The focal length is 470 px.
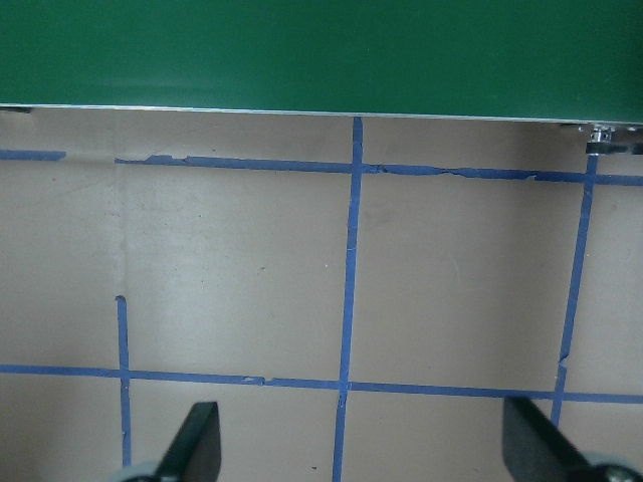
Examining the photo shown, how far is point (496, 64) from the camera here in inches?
15.42

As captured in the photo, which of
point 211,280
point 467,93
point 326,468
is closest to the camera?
point 467,93

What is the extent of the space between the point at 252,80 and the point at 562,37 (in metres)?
0.261

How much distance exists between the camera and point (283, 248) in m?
0.496

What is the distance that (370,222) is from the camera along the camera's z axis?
0.489 m

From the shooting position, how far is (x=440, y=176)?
1.574 ft

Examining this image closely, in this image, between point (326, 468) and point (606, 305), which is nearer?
point (606, 305)

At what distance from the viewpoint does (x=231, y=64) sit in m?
0.395

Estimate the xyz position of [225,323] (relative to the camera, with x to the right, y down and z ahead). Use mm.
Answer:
(-107, 91, 512)

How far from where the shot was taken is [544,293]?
1.637ft

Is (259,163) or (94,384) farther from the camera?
(94,384)

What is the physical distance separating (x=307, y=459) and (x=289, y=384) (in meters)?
0.095

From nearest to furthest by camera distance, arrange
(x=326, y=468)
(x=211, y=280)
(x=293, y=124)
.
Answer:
(x=293, y=124), (x=211, y=280), (x=326, y=468)

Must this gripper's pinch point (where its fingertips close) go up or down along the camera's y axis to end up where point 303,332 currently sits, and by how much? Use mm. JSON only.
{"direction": "down", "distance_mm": 43}

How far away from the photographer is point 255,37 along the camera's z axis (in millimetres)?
391

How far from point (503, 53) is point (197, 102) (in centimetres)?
26.2

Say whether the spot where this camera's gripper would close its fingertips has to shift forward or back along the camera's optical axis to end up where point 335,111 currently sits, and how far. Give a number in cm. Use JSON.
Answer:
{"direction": "forward", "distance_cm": 24.1}

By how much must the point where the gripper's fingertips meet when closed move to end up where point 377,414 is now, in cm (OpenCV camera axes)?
(4.9, 13.8, 36.7)

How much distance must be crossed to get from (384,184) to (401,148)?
0.040 m

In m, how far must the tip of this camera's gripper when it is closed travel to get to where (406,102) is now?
0.302

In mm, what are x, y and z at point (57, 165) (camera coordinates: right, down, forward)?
(-277, -79, 486)

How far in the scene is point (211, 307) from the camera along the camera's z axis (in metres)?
0.509

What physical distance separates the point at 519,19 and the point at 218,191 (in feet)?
1.046

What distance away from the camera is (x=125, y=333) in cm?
51.7

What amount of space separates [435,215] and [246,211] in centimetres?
19.7

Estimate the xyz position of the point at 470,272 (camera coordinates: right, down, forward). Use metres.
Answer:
(0.156, 0.034, 0.497)

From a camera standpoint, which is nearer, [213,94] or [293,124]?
[213,94]
